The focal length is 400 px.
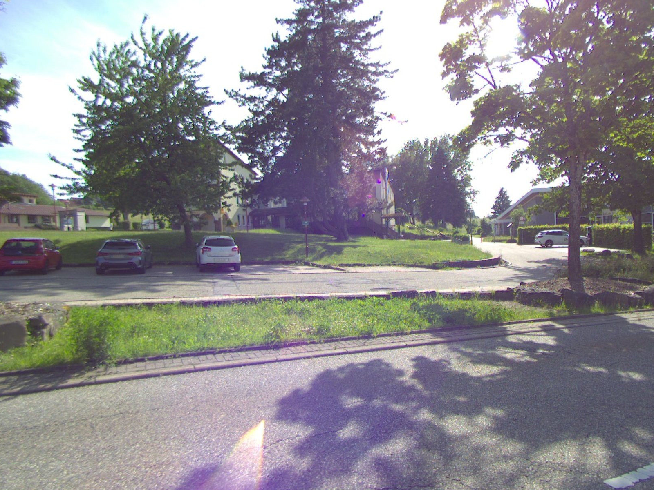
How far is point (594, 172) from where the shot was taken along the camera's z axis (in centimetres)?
2288

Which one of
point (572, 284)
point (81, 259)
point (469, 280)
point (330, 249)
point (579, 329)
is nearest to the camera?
point (579, 329)

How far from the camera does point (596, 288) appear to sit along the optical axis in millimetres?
9325

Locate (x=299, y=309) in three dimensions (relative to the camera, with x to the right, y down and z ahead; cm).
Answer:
(-51, 118, 766)

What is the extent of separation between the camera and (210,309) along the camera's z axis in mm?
7756

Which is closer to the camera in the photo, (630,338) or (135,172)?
(630,338)

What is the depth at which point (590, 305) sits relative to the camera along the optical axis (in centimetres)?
869

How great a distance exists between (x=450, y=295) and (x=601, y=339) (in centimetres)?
366

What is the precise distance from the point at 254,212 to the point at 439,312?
6034cm

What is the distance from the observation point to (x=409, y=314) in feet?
23.3

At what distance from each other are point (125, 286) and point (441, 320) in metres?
10.2

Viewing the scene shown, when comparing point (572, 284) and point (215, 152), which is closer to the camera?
point (572, 284)

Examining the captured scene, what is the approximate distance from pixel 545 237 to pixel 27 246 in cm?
3865

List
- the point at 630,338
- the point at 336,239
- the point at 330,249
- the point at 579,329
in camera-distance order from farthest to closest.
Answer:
the point at 336,239, the point at 330,249, the point at 579,329, the point at 630,338

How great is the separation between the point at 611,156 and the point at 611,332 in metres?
21.1

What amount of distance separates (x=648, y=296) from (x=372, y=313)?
292 inches

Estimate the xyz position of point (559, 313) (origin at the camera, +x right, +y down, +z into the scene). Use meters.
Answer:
(4.77, 1.35, 8.02)

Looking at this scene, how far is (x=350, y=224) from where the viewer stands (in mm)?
62889

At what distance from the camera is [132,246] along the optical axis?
17.2 meters

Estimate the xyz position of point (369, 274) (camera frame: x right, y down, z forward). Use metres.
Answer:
(1.77, 1.18, 16.51)

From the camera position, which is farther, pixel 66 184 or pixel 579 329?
pixel 66 184

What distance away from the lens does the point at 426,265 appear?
20.8 metres

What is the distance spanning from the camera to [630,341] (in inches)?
239
